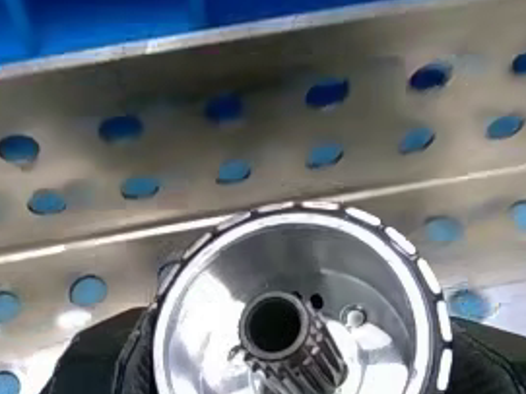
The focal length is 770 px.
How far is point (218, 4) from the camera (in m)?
0.11
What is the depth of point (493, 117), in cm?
11.5
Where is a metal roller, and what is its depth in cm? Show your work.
Position in the image: (303, 334)
Opposite edges: (154, 348), (449, 361)
Span in the image = √((449 − 154)² + (361 − 348)²) = 295 px
Actual span ≈ 3.5 cm
Distance from the camera = focal length × actual span ÷ span in the image = 770 × 3.5 ÷ 295 = 9.1 cm
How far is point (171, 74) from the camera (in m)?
0.10
